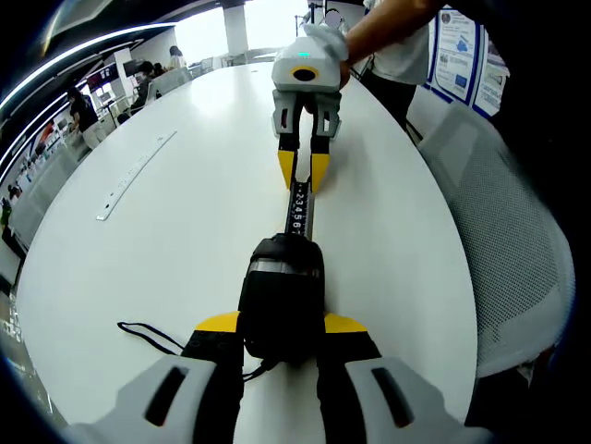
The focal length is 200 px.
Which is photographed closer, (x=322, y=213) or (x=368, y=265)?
(x=368, y=265)

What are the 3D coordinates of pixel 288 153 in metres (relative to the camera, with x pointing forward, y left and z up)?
(0.221, 0.000, 0.085)

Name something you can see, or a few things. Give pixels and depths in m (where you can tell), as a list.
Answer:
- grey mesh chair [503,232]
- tape measure [282,294]: 0.087 m

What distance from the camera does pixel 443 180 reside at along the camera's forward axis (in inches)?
11.45

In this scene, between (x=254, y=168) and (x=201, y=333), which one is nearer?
(x=201, y=333)

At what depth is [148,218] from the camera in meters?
0.230

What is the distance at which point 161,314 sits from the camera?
0.153 meters

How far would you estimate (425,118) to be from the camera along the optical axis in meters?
1.723

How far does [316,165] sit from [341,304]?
15.5cm

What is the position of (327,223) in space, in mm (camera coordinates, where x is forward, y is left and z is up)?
(219, -44, 1)

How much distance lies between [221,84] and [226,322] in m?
1.036

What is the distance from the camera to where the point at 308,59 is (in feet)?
0.443

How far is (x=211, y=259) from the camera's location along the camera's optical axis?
0.193 meters

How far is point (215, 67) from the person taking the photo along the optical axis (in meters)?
3.859

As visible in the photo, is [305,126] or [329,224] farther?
[305,126]

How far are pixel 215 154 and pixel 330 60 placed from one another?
0.250m

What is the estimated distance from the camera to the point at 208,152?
32.2 cm

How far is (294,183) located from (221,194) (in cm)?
9.9
